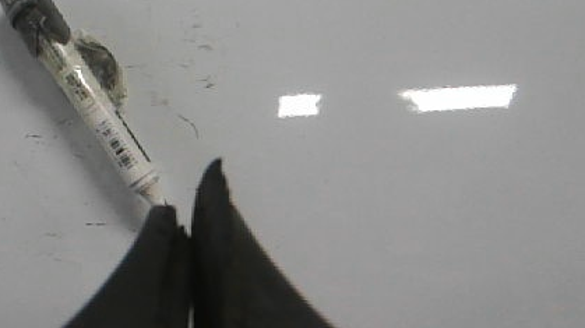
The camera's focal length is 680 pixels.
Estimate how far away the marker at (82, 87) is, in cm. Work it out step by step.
Actual size ≈ 1.6 cm
Endpoints: (68, 97), (98, 76)
Size in the image = √((98 - 68)² + (97 - 76)²) = 37 px
Distance from the camera = focal length · actual size / size in the image = 680 · 1.6 / 37 = 29.4 cm
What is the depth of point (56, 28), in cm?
30.5
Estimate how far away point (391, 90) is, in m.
0.32
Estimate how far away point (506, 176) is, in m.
0.31
